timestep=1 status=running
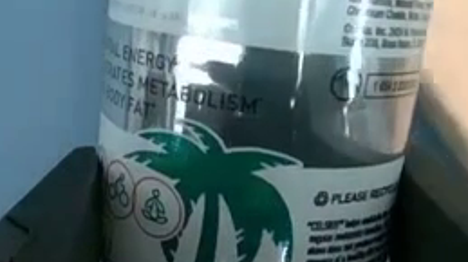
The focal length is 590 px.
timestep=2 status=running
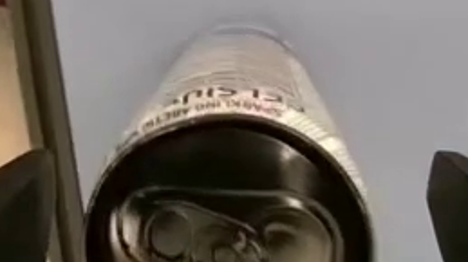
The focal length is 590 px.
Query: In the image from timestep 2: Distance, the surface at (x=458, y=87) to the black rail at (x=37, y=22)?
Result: Roughly 17.0 centimeters.
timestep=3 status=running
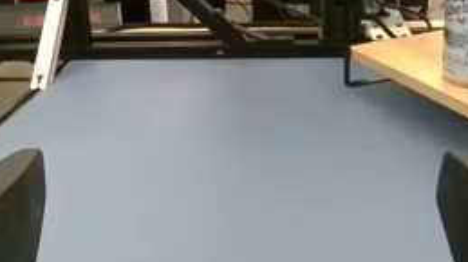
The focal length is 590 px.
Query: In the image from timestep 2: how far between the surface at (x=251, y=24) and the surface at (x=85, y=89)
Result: About 7.3 centimeters.
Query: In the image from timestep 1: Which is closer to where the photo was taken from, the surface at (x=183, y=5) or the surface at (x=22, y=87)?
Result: It looks like the surface at (x=183, y=5) is nearer.
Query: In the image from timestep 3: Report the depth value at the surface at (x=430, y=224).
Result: I'd estimate 45.3 centimeters.
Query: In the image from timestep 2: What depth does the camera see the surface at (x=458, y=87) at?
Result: I'd say 23.7 centimeters.
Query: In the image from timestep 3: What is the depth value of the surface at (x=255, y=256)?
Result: It's 42.7 centimeters away.
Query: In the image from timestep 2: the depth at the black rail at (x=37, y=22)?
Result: About 22.7 centimeters.
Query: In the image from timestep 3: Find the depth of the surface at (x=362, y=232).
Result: I'd estimate 44.9 centimeters.
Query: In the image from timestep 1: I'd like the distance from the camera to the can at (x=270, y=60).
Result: 7.8 centimeters from the camera.
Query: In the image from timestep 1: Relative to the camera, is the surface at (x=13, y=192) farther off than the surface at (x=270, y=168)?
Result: Yes
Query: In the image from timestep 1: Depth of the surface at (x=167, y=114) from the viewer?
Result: About 8.3 centimeters.
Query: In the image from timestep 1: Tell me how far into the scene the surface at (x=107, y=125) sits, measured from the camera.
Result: The depth is 9.2 centimeters.
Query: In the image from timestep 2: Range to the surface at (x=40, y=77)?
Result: It's 23.5 centimeters away.
